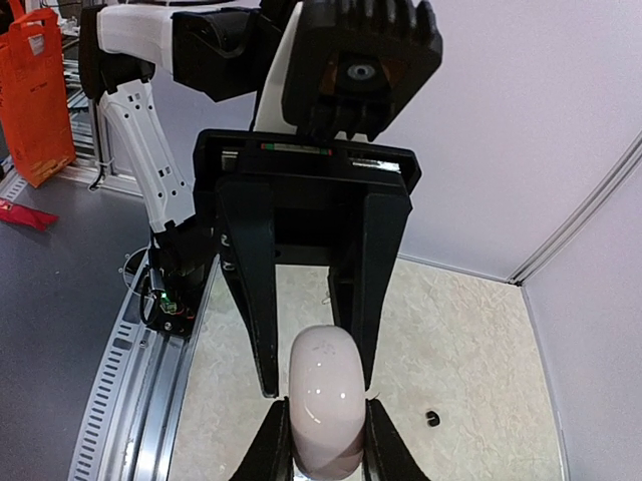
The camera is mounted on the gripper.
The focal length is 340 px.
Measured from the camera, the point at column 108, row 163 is 593 mm away.
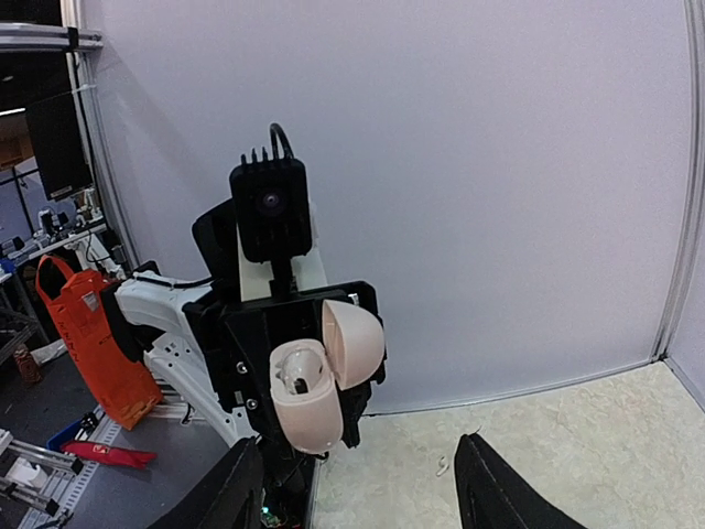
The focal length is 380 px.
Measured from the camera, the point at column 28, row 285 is 2485 mm away.
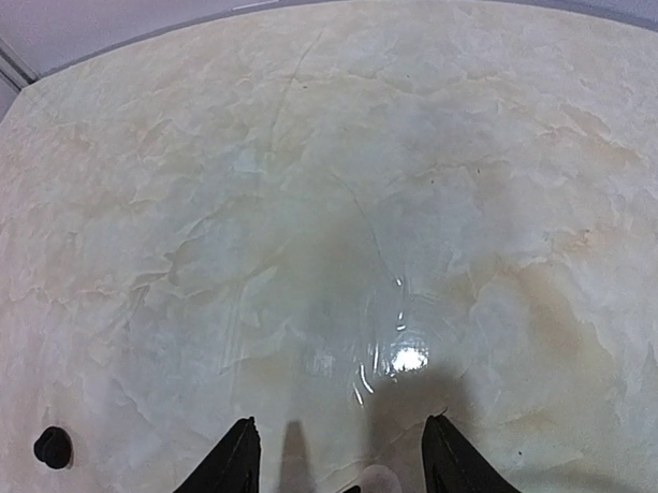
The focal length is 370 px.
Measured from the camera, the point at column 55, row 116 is 269 mm away.
